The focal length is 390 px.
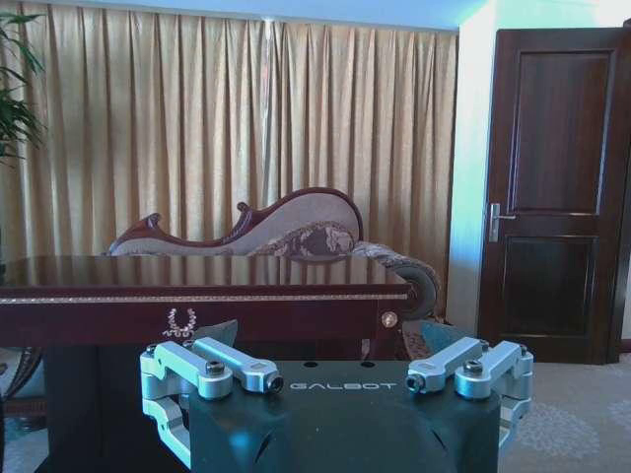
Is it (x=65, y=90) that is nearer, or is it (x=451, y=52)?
(x=65, y=90)

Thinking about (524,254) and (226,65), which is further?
(226,65)

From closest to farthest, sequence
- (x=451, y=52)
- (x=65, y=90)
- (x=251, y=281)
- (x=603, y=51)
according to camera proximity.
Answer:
(x=251, y=281) → (x=603, y=51) → (x=65, y=90) → (x=451, y=52)

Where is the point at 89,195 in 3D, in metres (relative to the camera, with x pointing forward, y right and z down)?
(2.916, -1.694, -0.329)

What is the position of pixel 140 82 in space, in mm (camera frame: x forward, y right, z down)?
(2865, -1281, -1173)

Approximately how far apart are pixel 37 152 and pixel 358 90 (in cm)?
248.4

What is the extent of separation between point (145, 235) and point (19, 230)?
118.4cm

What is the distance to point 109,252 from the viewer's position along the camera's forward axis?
7.863ft

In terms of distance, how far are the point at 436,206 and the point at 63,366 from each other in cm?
285.8

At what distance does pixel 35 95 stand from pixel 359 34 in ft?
8.129

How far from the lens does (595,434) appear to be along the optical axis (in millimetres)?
1682

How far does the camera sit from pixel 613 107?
2.235 meters

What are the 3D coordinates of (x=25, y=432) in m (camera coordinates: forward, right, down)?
(1.653, -1.240, 0.839)

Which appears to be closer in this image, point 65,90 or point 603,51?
point 603,51

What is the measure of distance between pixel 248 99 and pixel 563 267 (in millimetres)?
2463

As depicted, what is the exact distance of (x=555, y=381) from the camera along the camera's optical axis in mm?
2148

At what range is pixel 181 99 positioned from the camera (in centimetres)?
292.3

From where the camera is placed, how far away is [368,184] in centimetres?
319.4

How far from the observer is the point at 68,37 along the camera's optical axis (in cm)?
275.9

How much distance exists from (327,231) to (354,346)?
3.344 feet

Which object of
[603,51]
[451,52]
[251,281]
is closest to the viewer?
[251,281]

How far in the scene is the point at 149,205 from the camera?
2973 millimetres

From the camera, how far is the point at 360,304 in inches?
39.79
